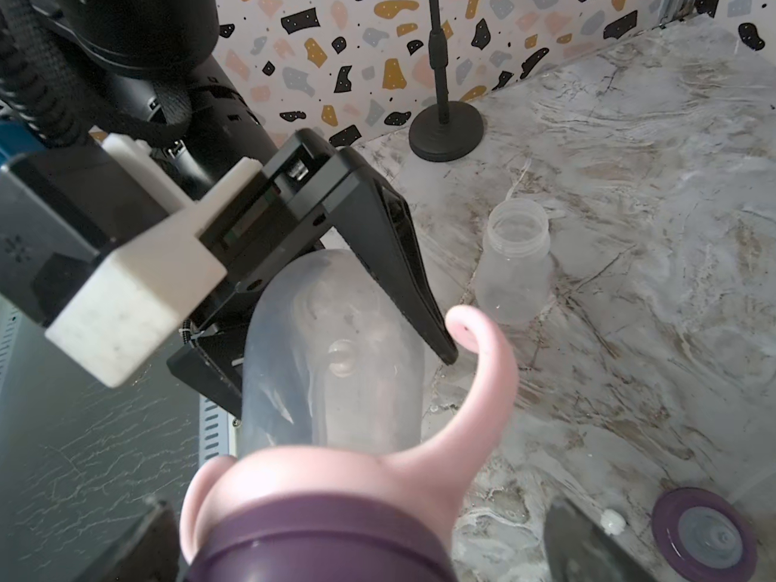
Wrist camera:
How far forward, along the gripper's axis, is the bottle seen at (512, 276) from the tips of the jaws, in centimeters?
29.0 cm
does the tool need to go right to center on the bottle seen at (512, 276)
yes
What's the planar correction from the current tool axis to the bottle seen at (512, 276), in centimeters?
right 14.1 cm, then down 7.1 cm
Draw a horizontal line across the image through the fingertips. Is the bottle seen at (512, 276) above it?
yes
